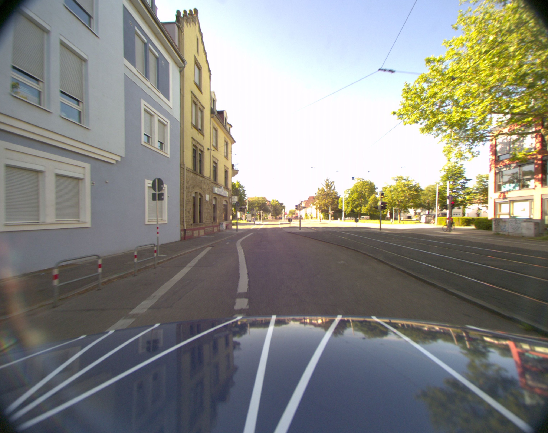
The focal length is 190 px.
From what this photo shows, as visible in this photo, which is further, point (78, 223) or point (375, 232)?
point (375, 232)

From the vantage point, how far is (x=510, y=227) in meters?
14.9

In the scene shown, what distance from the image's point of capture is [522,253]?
26.2 feet

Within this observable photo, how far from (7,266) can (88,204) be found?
104 inches

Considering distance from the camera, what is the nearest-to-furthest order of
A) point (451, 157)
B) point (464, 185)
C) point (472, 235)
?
1. point (472, 235)
2. point (451, 157)
3. point (464, 185)

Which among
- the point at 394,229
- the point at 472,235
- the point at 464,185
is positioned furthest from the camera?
the point at 464,185

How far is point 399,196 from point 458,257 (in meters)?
31.1

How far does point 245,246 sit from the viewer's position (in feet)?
37.7

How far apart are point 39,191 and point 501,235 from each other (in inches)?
1069

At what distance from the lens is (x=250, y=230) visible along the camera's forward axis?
81.5ft

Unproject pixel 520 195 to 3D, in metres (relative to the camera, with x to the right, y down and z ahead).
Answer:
(22.68, -1.95, 17.82)

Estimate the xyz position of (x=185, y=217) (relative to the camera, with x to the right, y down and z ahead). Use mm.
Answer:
(-6185, 117, 13535)

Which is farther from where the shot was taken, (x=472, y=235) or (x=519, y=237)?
(x=472, y=235)

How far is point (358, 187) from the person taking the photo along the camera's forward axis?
62459 millimetres

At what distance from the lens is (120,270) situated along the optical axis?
643 cm

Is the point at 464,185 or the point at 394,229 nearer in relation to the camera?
the point at 394,229

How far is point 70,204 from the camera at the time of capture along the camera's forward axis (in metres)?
6.50

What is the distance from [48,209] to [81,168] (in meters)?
1.69

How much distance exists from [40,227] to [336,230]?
769 inches

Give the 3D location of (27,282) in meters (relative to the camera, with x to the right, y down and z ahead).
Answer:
(-6.54, 1.74, 5.13)

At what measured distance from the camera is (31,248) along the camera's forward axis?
5424 mm

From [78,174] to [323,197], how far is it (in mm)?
74871

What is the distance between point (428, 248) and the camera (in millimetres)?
9541
